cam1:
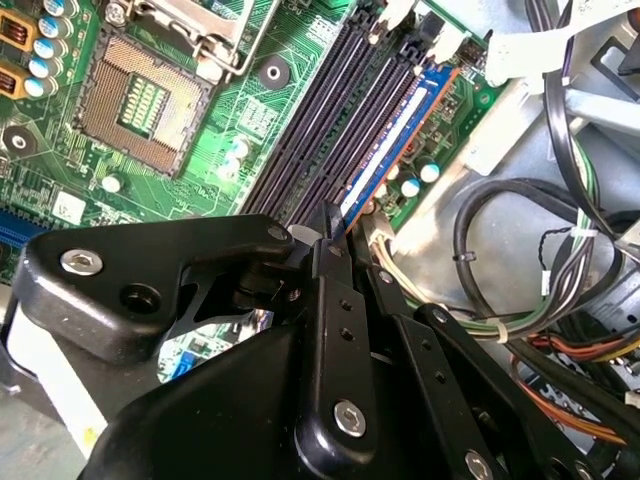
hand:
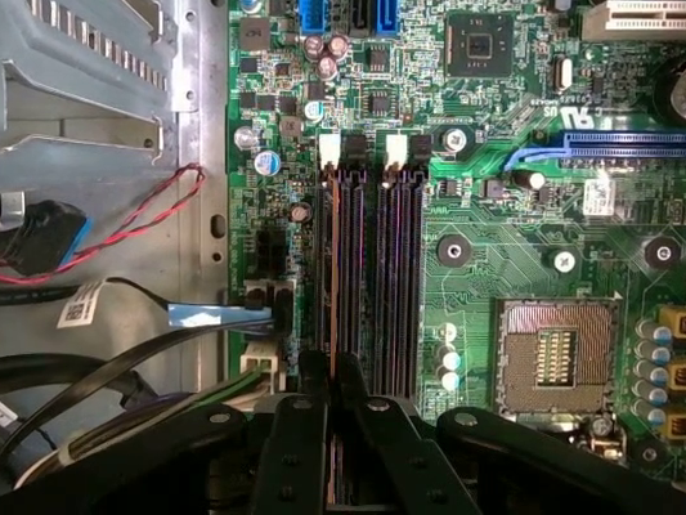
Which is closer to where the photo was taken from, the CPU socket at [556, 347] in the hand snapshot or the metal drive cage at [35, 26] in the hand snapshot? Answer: metal drive cage
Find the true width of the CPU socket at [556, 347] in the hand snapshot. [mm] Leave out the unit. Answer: 41
